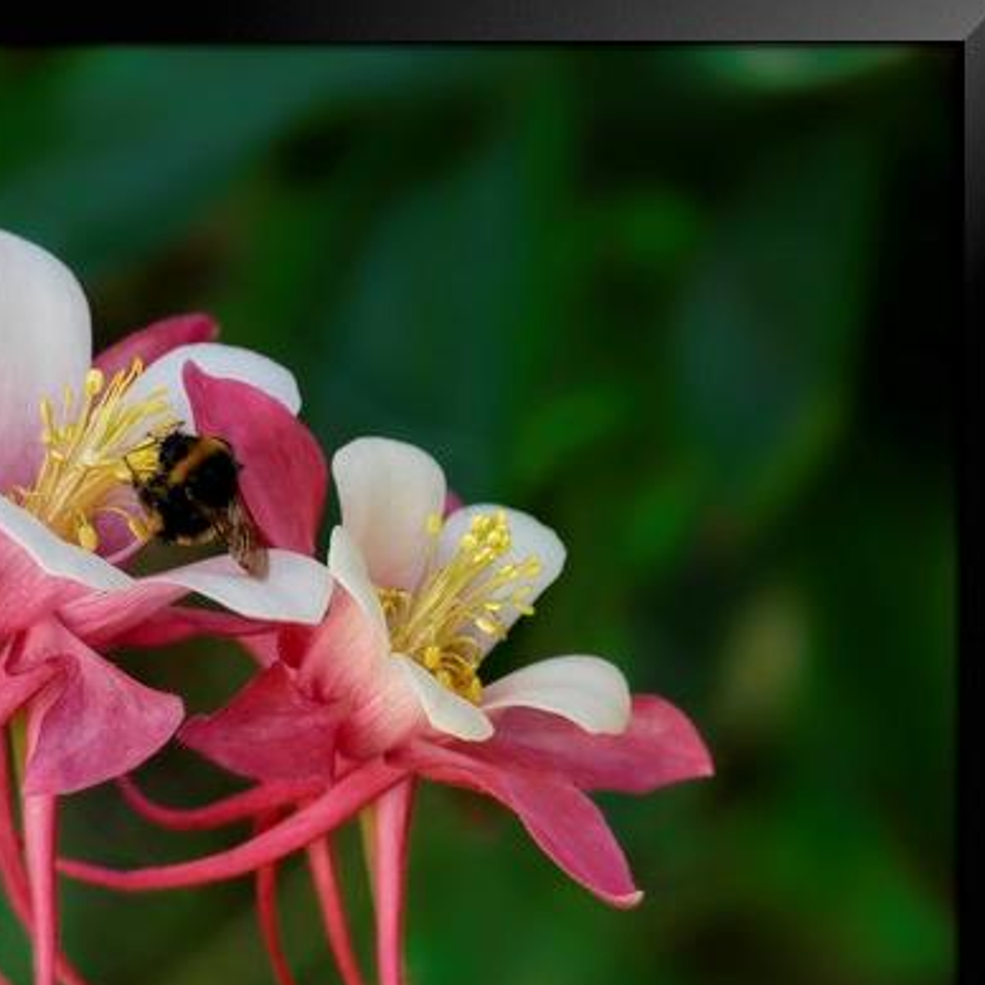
1. What's the depth to the white petal seen at (8, 351) in cm? Leave out the unit.
22.5
2. What's the actual width across the flower center seen at (463, 602) in cm? Leave out the unit.
1.3
